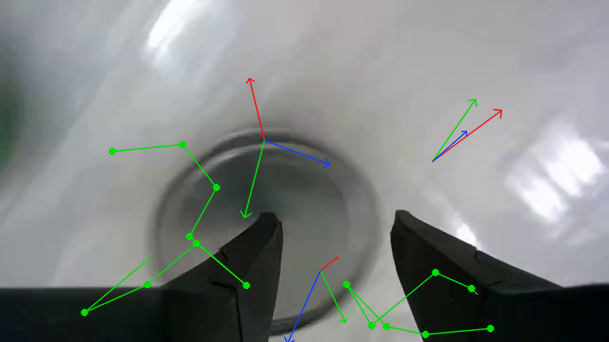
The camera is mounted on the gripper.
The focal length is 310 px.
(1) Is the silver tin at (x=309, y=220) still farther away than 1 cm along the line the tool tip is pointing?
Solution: Yep
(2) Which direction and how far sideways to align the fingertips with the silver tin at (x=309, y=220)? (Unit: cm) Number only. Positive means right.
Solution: -0.9
